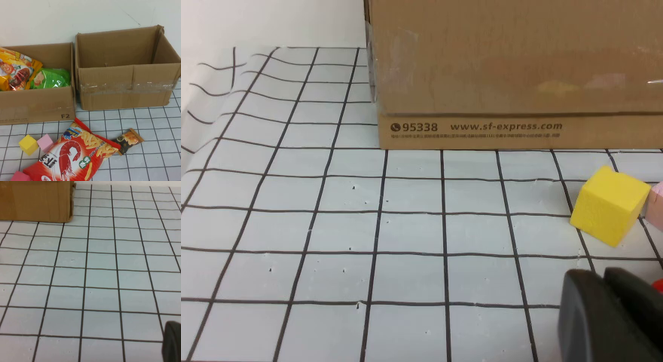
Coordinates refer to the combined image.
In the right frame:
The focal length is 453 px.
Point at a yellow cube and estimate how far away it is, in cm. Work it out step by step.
Pixel: (611, 205)
Edge pixels: (592, 236), (624, 173)
Apparent size = √((624 - 592)² + (236 - 173)²) = 71 px
Physical size ≈ 5.1 cm
Distance = focal length · physical size / apparent size = 453 · 5.1 / 71 = 32.5 cm
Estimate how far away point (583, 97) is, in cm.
38.0
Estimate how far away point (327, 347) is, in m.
0.271
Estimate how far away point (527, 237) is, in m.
0.340
